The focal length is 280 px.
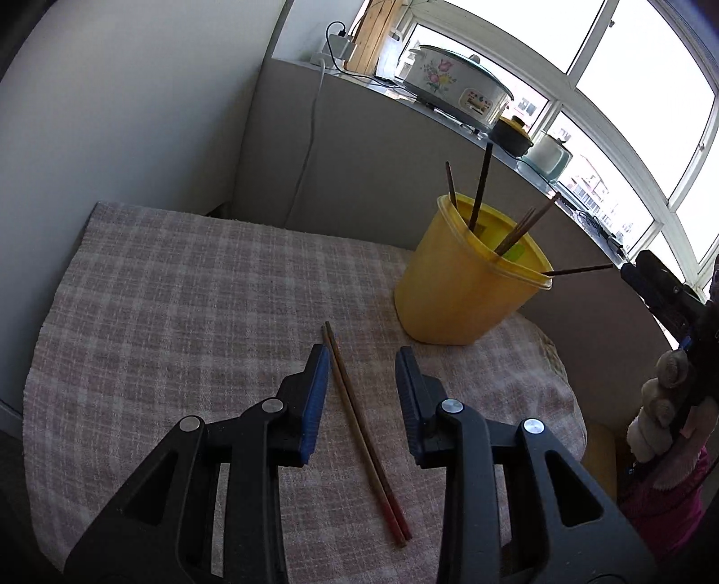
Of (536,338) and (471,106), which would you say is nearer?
(536,338)

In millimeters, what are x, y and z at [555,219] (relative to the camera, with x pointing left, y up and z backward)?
(-337, 110, -382)

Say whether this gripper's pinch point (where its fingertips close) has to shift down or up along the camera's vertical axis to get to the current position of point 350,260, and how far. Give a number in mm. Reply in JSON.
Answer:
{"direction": "up", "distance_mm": 63}

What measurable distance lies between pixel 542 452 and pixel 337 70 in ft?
2.072

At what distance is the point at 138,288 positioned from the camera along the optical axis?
0.663 feet

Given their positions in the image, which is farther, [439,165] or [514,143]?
[514,143]

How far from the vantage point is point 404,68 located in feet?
2.709

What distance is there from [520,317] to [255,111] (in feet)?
1.967

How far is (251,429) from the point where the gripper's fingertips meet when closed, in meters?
0.071

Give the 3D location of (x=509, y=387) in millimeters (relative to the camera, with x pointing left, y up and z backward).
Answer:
(-191, -132, -298)

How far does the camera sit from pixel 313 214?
1.697 feet

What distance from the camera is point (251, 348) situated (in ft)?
0.729

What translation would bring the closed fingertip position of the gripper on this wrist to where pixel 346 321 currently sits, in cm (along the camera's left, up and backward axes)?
(1.4, -0.5, -15.3)

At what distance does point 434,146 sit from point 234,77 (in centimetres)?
34.4

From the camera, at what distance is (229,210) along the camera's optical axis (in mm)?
571

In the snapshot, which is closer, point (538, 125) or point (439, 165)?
point (439, 165)

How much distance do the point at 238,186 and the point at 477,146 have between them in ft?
1.543

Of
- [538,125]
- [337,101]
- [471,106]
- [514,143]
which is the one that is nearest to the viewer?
[337,101]

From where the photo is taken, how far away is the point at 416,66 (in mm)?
492

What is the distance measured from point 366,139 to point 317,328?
1.031ft

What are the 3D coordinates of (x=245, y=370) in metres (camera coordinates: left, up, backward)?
(0.095, -0.072, -0.207)

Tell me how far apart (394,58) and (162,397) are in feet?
3.874

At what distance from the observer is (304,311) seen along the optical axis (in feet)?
0.889

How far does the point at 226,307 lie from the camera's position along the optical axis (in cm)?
23.6

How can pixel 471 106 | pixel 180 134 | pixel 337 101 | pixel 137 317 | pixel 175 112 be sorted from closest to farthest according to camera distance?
1. pixel 137 317
2. pixel 175 112
3. pixel 180 134
4. pixel 337 101
5. pixel 471 106

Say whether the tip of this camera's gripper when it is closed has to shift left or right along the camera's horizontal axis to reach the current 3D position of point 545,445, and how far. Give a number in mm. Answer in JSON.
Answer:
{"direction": "right", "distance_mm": 53}

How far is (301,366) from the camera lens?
232mm
